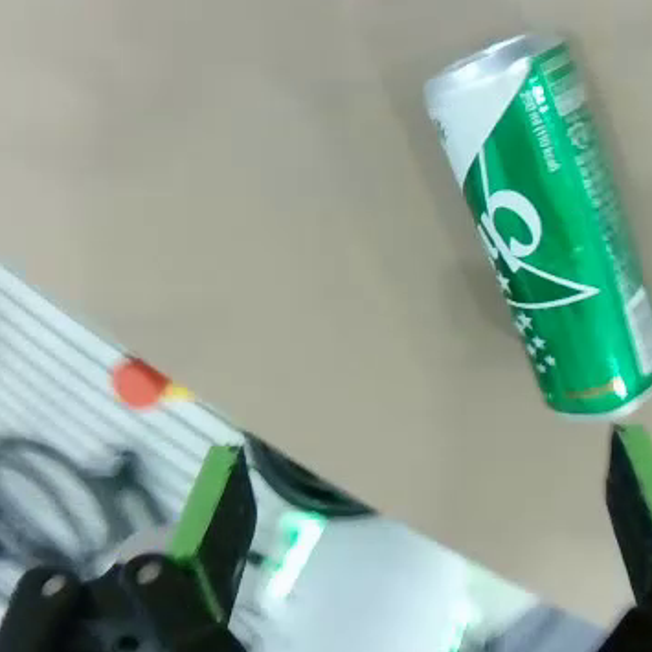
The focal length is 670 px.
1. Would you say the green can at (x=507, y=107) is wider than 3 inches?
No
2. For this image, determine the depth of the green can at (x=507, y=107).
Approximately 19.1 centimetres.
